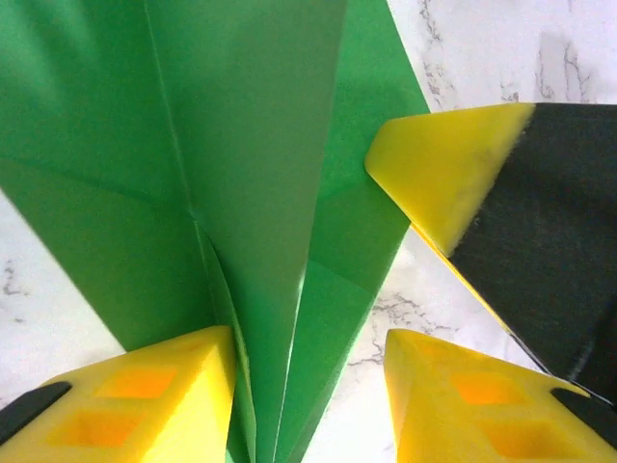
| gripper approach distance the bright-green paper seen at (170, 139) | 0.016 m. |
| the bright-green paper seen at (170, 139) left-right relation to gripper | Left. |
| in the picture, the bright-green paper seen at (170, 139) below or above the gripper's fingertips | Above. |
